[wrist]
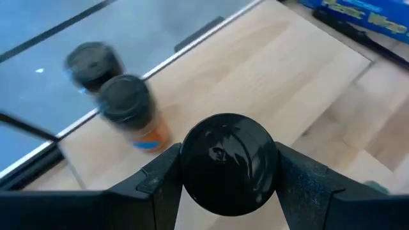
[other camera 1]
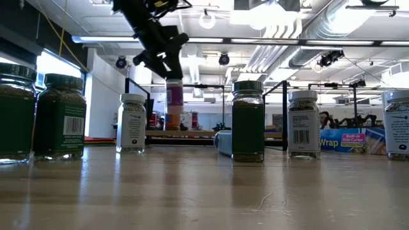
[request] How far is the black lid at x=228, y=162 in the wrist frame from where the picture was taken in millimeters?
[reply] 86
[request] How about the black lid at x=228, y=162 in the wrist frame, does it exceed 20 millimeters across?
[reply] yes
